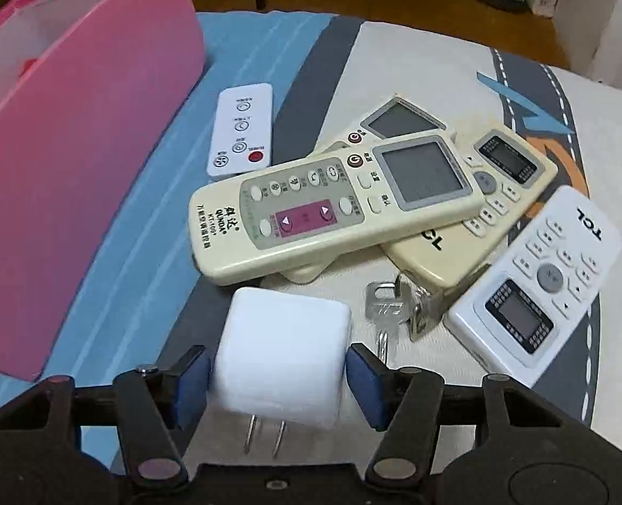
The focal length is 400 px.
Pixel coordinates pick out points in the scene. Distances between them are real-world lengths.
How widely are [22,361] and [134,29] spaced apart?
0.666ft

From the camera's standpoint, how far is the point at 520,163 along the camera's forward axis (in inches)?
8.30

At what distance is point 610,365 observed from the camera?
6.30 inches

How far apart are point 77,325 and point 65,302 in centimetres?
1.5

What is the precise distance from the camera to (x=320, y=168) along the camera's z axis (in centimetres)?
19.2

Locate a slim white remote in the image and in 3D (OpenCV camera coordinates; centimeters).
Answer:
[239,130], at (-4.5, -7.8, 24.6)

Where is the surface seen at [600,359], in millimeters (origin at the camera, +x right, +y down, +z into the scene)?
(152, 53, 163)

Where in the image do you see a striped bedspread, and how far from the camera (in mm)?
[152, 267], 208 mm

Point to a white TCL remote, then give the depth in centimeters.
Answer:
(539,284), 17.3 centimeters

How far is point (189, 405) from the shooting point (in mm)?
100

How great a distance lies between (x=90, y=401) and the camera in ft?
0.26

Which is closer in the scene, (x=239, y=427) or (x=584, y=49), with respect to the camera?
(x=239, y=427)

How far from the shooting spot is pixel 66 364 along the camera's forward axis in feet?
0.60

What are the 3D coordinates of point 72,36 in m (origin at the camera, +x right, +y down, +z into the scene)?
(-0.117, -0.111, 0.154)

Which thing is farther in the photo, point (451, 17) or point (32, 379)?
point (451, 17)

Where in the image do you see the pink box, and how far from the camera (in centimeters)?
[29,193], 15.4 centimeters

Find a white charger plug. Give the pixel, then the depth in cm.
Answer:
(281,348), 12.3 cm

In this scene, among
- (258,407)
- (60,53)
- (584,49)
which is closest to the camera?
(258,407)

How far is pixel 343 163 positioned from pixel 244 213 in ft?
0.18

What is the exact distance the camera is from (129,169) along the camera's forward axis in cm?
23.1

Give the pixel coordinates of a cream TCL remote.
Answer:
(495,193)

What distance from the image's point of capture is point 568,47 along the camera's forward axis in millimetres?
996

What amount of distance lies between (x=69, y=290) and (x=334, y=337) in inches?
6.27
